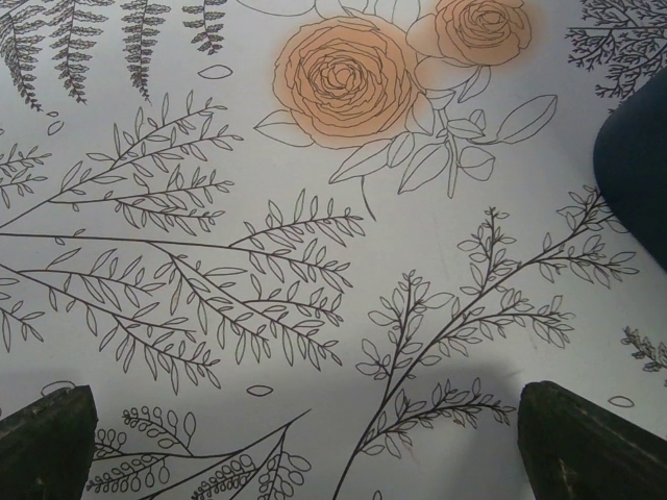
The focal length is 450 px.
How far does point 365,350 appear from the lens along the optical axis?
104 millimetres

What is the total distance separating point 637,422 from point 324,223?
81mm

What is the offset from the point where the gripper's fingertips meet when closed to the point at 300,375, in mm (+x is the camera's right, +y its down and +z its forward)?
(-1, -6, 7)

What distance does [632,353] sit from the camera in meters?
0.106

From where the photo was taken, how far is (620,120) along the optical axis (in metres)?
0.109

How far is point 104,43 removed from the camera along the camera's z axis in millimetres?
123

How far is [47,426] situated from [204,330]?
0.122ft

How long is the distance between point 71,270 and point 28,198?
0.024 m

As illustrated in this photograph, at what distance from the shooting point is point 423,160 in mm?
117

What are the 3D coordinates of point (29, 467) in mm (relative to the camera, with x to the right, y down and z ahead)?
(-51, 36, 71)

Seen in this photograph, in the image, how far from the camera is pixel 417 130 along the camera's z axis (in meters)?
0.119

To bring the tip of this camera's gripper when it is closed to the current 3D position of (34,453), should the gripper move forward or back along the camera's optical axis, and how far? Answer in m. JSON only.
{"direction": "back", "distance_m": 0.023}

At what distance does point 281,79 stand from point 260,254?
0.049m

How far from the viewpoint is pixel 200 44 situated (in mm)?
123

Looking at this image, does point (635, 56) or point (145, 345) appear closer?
point (145, 345)

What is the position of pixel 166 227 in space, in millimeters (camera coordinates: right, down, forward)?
(-42, -6, 110)

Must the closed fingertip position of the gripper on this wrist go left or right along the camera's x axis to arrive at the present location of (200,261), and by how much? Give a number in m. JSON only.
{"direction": "left", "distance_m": 0.026}

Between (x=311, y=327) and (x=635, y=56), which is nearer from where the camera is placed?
(x=311, y=327)

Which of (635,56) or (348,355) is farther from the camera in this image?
(635,56)

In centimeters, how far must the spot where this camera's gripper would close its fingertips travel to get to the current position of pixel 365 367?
1.7

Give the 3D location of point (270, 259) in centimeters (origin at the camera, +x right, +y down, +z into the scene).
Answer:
(-1.5, 0.2, 10.9)

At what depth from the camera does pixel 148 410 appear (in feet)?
0.325

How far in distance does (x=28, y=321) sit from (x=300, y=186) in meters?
0.074

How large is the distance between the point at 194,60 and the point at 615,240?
0.118 metres

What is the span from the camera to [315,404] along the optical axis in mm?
101
